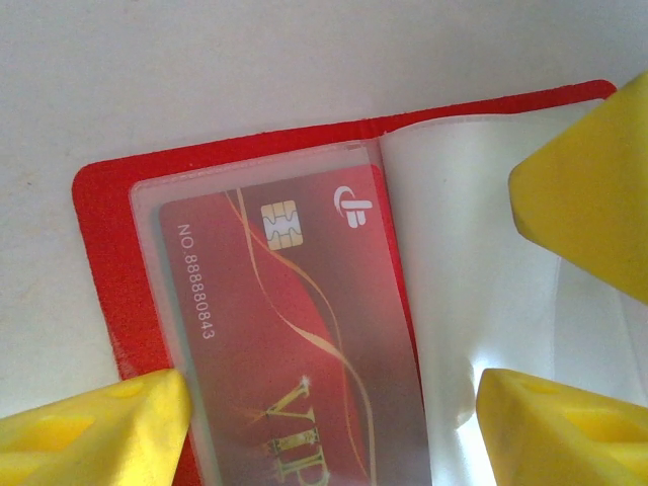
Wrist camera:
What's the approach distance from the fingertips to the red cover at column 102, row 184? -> 21 mm
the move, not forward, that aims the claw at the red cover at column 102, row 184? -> left 55 mm, up 43 mm
